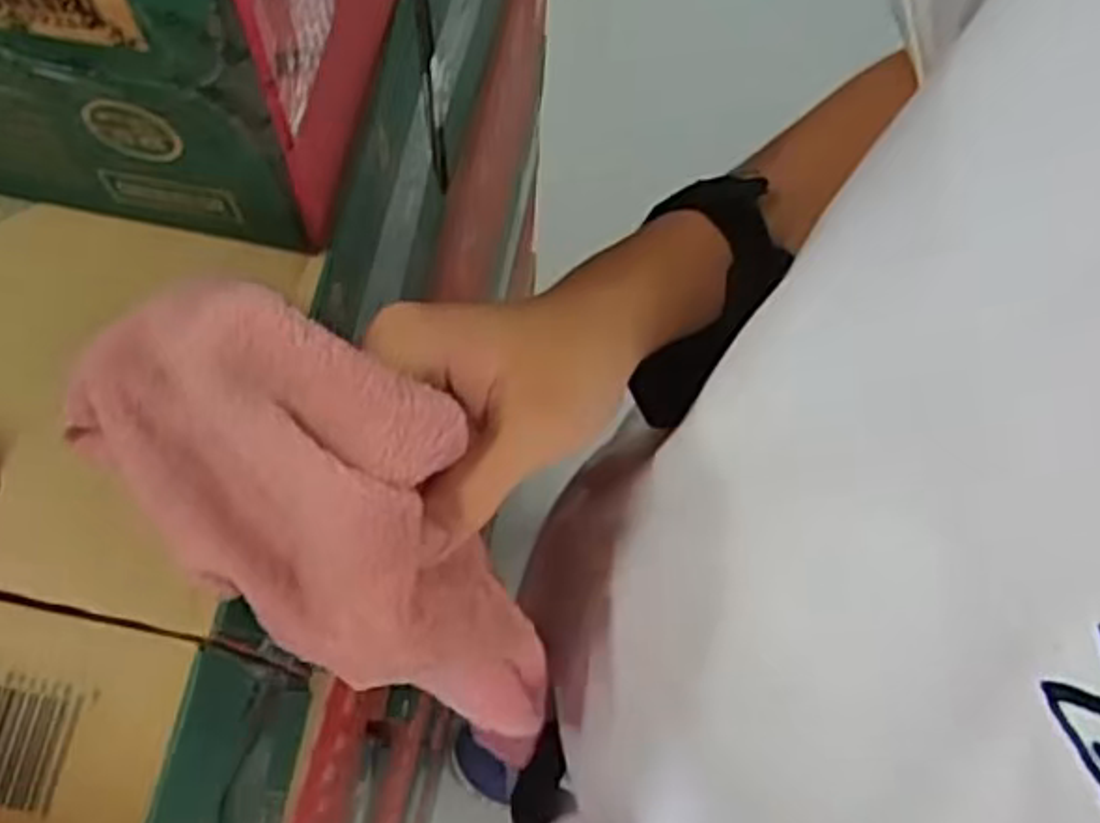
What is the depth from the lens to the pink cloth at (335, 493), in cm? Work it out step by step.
Opposite edges: (71, 380), (547, 662)
Real size parallel to the image plane: about 18.2 cm
Size in pixels = sqrt((547 - 71)^2 + (662 - 380)^2) = 553 px
Focal length: about 1050 px
Distance = focal length * real size / size in pixels = 1050 * 18.2 / 553 = 34.6 cm
